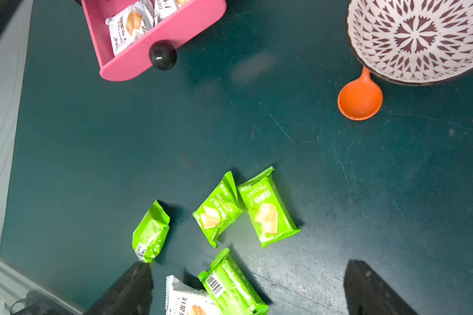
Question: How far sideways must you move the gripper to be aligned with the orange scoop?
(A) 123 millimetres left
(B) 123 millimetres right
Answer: (B) 123 millimetres right

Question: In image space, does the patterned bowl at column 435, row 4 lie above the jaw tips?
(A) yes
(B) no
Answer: (A) yes

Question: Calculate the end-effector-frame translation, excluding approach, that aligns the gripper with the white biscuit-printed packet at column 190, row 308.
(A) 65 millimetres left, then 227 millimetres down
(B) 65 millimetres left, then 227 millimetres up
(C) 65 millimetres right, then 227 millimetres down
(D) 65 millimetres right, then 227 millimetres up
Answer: (A) 65 millimetres left, then 227 millimetres down

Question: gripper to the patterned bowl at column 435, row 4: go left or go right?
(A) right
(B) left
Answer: (A) right

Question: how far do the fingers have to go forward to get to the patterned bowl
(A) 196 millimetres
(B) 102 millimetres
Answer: (A) 196 millimetres

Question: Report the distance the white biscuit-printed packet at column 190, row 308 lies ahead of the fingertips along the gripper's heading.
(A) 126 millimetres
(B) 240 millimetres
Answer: (A) 126 millimetres

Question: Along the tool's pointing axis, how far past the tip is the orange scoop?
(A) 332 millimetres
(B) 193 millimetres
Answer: (B) 193 millimetres

